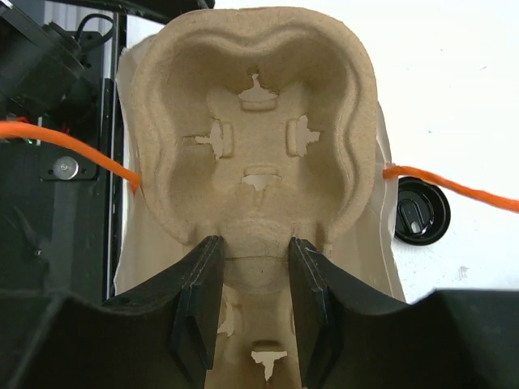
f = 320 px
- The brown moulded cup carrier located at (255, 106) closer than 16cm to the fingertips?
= Yes.
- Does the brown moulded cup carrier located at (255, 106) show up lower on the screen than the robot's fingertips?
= No.
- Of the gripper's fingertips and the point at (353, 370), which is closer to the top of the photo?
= The gripper's fingertips.
